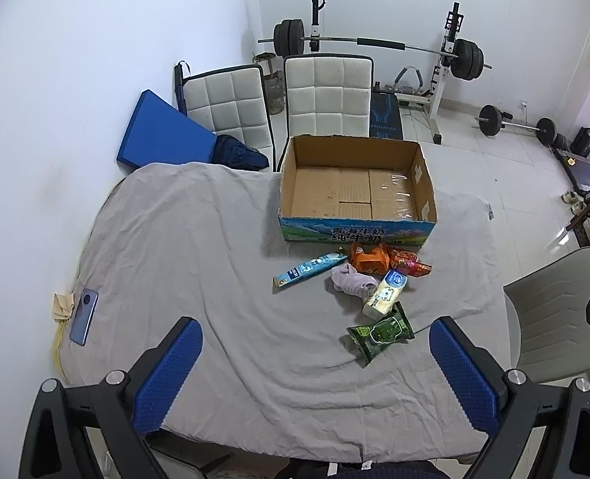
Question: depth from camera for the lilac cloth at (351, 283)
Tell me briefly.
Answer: 51.8 cm.

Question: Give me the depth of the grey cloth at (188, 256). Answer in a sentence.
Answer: It's about 63.0 cm away.

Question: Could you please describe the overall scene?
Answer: A table draped in a grey cloth holds an open cardboard box with several small packaged items in front of it and a phone near the left edge. Two gripper fingers with blue pads extend in from the lower corners. Behind the table are white-cushioned chairs and weightlifting equipment on a pale tiled floor.

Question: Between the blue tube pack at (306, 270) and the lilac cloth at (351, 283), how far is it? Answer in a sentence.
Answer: I get 10.2 cm.

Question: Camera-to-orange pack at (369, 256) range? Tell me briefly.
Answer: 55.3 cm, roughly.

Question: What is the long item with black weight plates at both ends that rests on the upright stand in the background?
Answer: A barbell

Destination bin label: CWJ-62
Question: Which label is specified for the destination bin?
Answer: The destination bin label is CWJ-62.

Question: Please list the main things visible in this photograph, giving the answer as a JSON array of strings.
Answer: ["open cardboard box", "green pack", "blue tube-shaped pack", "orange pack", "red pack", "white and yellow carton", "crumpled pale cloth", "phone", "cloth-covered table", "chairs", "barbells", "blue padded board", "two gripper arms"]

